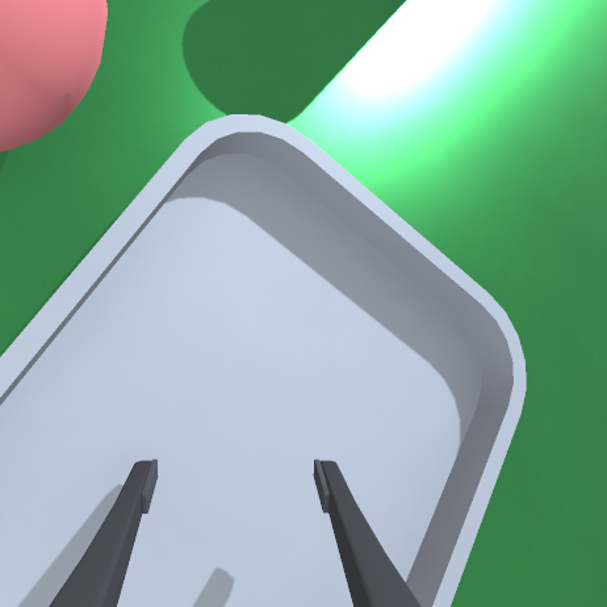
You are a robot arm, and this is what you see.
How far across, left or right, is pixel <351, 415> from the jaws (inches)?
Right: 1.4 in
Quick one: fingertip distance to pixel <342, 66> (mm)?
146 mm
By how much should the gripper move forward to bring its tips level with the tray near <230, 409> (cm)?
1.7 cm
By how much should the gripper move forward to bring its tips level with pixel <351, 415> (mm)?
28 mm
